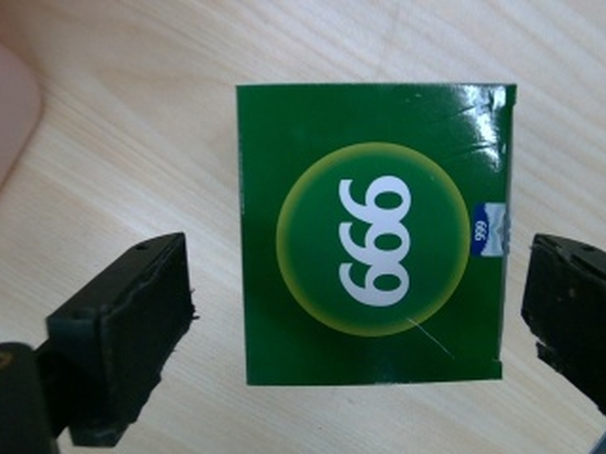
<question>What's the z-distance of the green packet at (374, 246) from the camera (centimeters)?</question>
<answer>I'd say 11.3 centimeters.</answer>
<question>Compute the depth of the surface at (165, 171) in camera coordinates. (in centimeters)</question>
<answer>Estimated at 18.6 centimeters.</answer>
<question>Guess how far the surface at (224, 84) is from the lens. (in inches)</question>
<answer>About 7.1 inches from the camera.</answer>
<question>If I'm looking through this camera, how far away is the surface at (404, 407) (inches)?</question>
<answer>Close to 7.9 inches.</answer>
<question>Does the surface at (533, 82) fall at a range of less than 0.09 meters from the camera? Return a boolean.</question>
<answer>false</answer>
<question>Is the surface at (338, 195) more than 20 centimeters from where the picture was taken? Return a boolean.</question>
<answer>false</answer>
